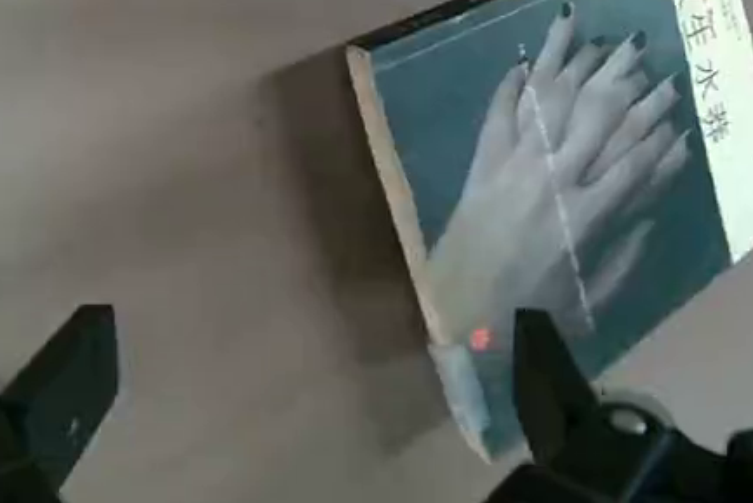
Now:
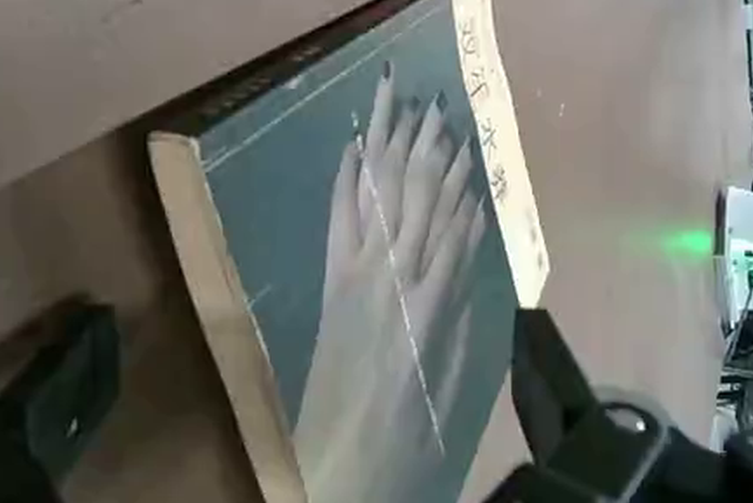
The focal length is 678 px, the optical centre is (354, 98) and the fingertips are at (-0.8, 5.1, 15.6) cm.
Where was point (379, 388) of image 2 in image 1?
[519, 260]
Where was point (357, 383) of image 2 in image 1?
[493, 250]
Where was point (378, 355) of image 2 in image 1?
[520, 233]
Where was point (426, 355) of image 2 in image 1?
[583, 247]
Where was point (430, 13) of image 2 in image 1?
out of view
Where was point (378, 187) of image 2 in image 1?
[541, 104]
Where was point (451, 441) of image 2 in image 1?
[604, 322]
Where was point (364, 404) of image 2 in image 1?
[498, 268]
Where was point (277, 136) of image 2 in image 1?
[437, 56]
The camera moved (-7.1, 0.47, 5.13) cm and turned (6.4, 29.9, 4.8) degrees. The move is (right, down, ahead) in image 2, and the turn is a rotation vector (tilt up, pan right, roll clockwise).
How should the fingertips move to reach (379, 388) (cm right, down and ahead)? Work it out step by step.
Same point in image 1: (519, 260)
Lens distortion: small
Without the rotation = (519, 260) rotated by (-6.4, -29.9, -4.8) degrees = (174, 346)
Parallax in x = 174 - 379 = -205 px
Pixels from centre = 174 - 354 = -180 px
Depth = (focal length * move right - pixels from centre * move ahead) / parallax = (678 * (-7.1) - (-180) * 5.13) / (-205) = (-4813.8 - (-923.4)) / (-205) = -3890.4 / (-205) = 19.0 cm
Right of the camera = (x - centre x) * depth / focal length = (379 - 354) * 19.0 / 678 = 0.7 cm
Down from the camera = (y - centre y) * depth / focal length = (388 - 98) * 19.0 / 678 = 8.1 cm
Offset = (right, down, depth) - fingertips = (0.7, 8.1, 19.0) - (-0.8, 5.1, 15.6) = (1.5, 3.0, 3.4) cm
Between the fingers? no
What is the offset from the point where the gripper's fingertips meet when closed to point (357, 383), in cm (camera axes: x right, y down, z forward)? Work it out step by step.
Same point in image 1: (493, 250)
Lens distortion: small
Without the rotation = (493, 250) rotated by (-6.4, -29.9, -4.8) degrees = (145, 341)
Parallax in x = 145 - 357 = -212 px
Pixels from centre = 145 - 354 = -209 px
Depth = (focal length * move right - pixels from centre * move ahead) / parallax = (678 * (-7.1) - (-209) * 5.13) / (-212) = (-4813.8 - (-1072.17)) / (-212) = -3741.63 / (-212) = 17.6 cm
Right of the camera = (x - centre x) * depth / focal length = (357 - 354) * 17.6 / 678 = 0.1 cm
Down from the camera = (y - centre y) * depth / focal length = (383 - 98) * 17.6 / 678 = 7.4 cm
Offset = (right, down, depth) - fingertips = (0.1, 7.4, 17.6) - (-0.8, 5.1, 15.6) = (0.9, 2.3, 2.0) cm
Between the fingers? no
